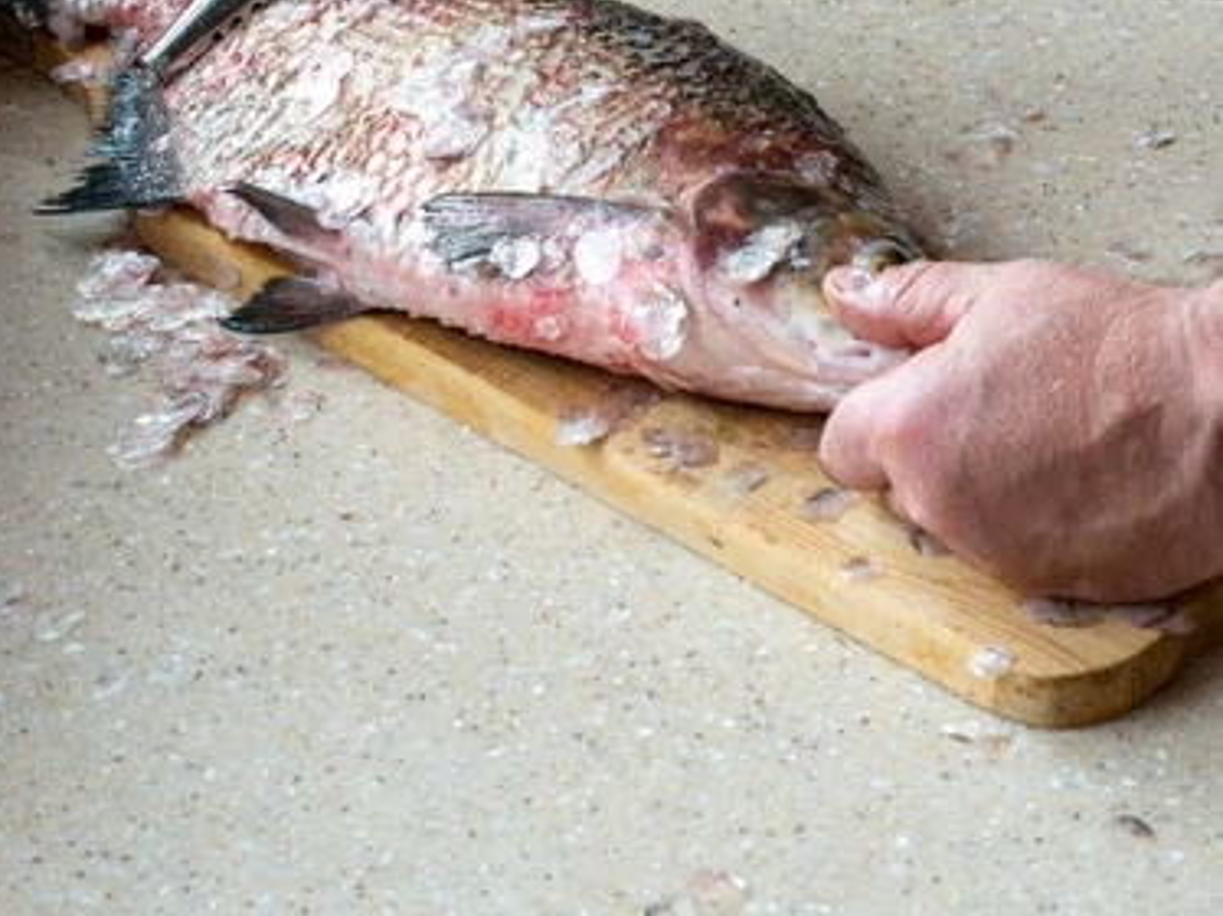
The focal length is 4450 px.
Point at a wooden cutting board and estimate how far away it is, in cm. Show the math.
Location: (750, 505)
Opposite edges: (24, 44), (1152, 691)
Size in pixels = √((1152 - 24)² + (691 - 44)²) = 1300 px
True size ≈ 44.0 cm
Depth = focal length · true size / size in pixels = 4450 · 44.0 / 1300 = 150.6 cm
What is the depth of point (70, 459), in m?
1.600
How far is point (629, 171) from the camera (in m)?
1.602
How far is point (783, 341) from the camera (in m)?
1.543
